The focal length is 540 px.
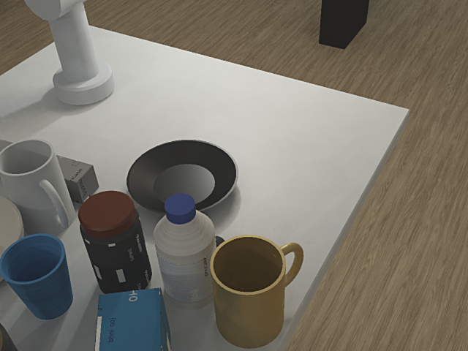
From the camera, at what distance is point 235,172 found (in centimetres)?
72.8

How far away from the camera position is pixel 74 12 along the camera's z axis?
815mm

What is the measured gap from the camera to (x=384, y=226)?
1515 mm

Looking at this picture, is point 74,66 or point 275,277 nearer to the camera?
point 275,277

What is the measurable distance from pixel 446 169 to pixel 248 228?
118.6 centimetres

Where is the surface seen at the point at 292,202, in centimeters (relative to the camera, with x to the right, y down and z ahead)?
(7.7, 3.6, 71.3)

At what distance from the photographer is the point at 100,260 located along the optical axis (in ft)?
1.842

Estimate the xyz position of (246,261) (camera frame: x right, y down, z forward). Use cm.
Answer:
(1.4, 9.1, 57.5)

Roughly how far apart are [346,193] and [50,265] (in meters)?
0.382

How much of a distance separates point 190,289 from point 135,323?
8.9 centimetres

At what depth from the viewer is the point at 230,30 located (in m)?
2.402

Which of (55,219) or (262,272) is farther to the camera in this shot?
(55,219)

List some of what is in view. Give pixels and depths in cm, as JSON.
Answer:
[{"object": "mug", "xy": [36, 186], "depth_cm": 63.0}, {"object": "plate", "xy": [182, 174], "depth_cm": 75.7}]

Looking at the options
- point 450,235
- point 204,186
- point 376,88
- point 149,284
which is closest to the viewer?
point 149,284

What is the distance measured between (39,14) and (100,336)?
1.727ft

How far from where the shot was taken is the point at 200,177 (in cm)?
75.1

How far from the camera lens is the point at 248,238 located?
1.806 ft

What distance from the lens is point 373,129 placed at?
82.0cm
